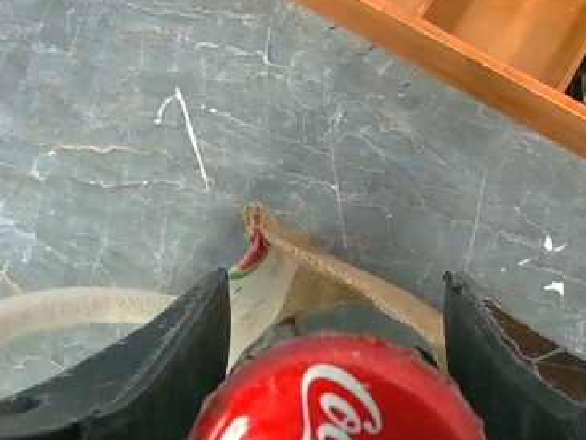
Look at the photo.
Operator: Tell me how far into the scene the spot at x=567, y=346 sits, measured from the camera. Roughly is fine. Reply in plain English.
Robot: 34 cm from the camera.
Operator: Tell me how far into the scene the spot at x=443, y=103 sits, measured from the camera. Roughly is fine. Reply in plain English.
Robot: 37 cm from the camera.
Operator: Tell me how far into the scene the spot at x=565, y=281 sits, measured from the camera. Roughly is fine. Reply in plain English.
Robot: 34 cm from the camera.
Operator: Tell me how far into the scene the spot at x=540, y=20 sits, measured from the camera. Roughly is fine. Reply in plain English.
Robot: 37 cm from the camera.
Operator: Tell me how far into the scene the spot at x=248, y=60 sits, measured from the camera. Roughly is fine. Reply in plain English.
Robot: 39 cm from the camera.
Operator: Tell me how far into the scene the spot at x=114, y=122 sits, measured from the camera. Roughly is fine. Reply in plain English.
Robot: 40 cm from the camera.
